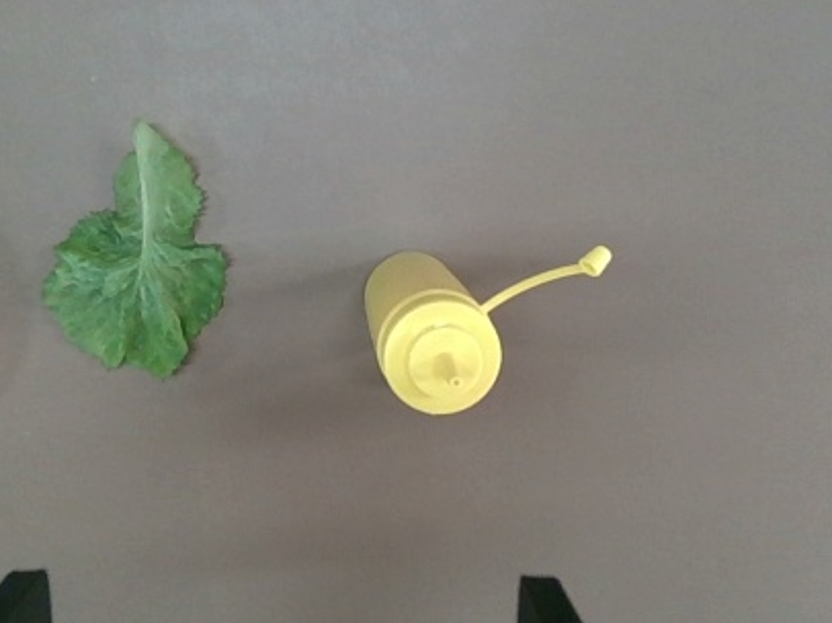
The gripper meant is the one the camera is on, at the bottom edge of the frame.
| wrist frame vert delta from the tool axis to the lettuce leaf | 41 mm up. |
| alignment offset from the tool axis to the yellow mustard bottle | 60 mm right, 18 mm up. |
| the lettuce leaf left or right of hand | Left. |
| fingertips to the lettuce leaf along approach axis | 385 mm. |
| forward gap from the gripper tips along the gripper's axis to the yellow mustard bottle | 240 mm. |
